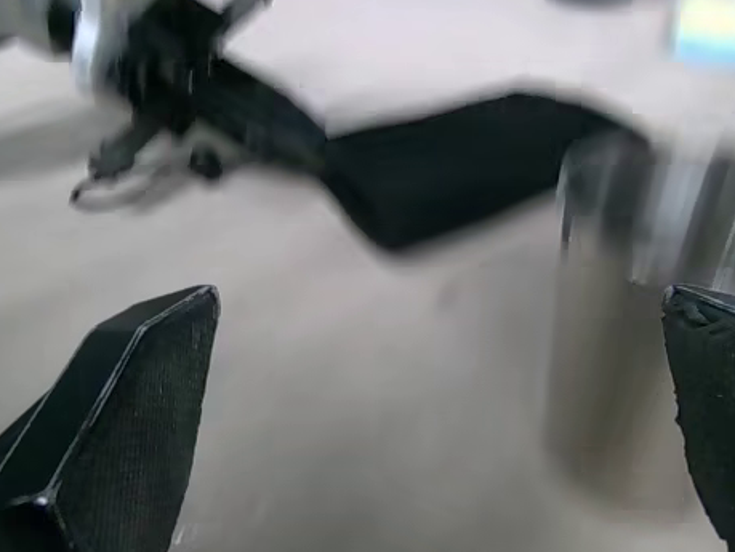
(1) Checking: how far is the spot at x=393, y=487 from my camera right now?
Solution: 16.2 centimetres
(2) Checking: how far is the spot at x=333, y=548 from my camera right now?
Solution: 14.9 centimetres
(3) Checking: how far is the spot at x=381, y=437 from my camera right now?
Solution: 17.4 centimetres
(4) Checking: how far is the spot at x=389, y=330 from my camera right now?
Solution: 20.9 centimetres
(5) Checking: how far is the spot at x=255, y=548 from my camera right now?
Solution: 14.7 centimetres
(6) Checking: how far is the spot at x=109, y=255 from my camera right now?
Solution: 24.9 centimetres
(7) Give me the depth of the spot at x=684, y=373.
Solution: 9.3 centimetres
